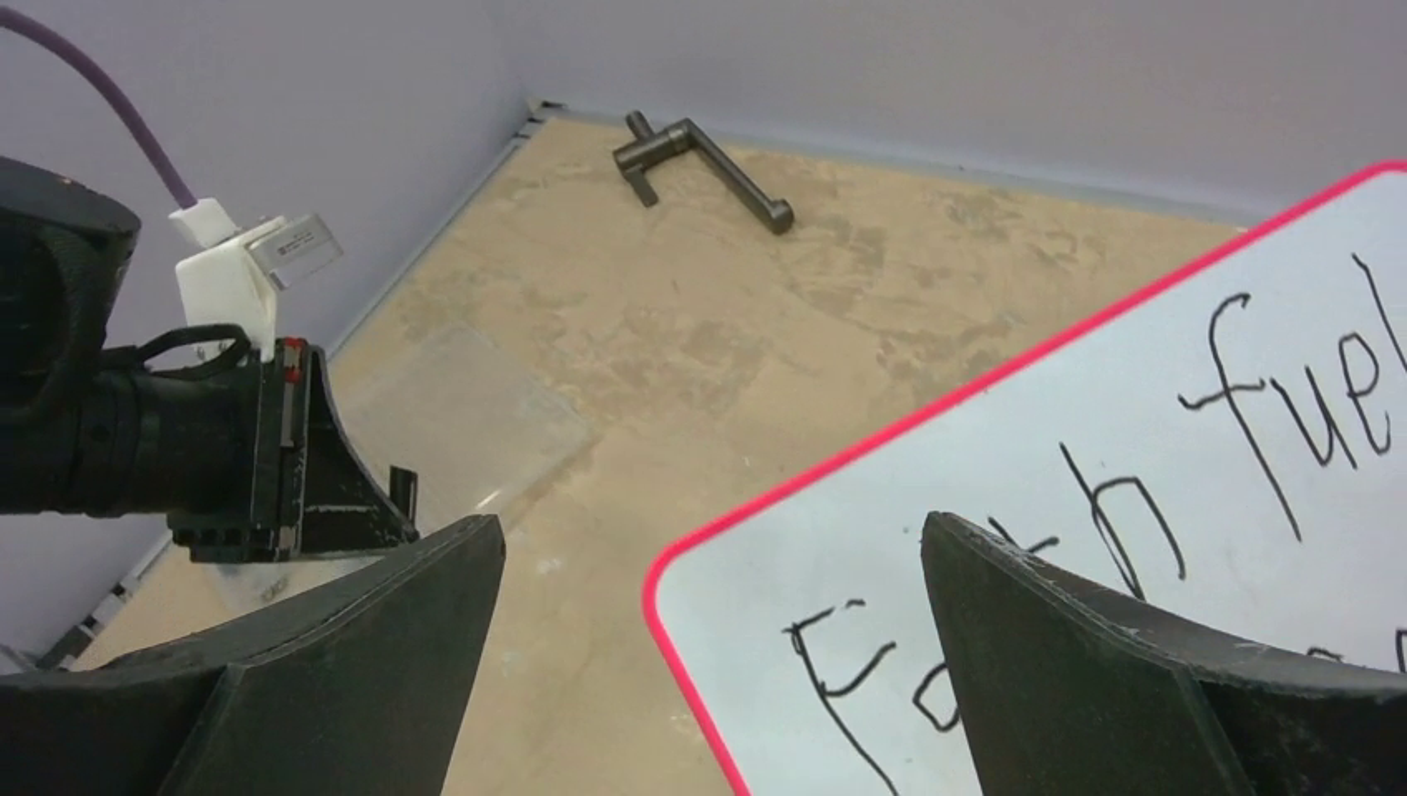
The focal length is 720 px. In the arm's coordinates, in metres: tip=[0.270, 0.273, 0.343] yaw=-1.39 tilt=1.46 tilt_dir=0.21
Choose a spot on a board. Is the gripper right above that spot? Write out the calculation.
Board: at (1175, 448)
Where the gripper would land: (814, 738)
Error right in the image ~ 0.169 m
Error up in the image ~ 0.107 m
Image right, in the arm's axes = (cos(yaw), sin(yaw)) = (cos(-1.39), sin(-1.39)) = (0.180, -0.984)
Image up, in the arm's axes = (-sin(yaw), cos(yaw)) = (0.984, 0.180)
Move = error right * image right + error up * image up = 0.169 * (0.180, -0.984) + 0.107 * (0.984, 0.180) = (0.136, -0.147) m
Goal = tip + move = (0.270, 0.273) + (0.136, -0.147) = (0.406, 0.126) m
Length of the move = sqrt(0.136**2 + (-0.147)**2) = 0.200 m
Lined up (within 0.02 m)? 0.200 >= 0.02, so no
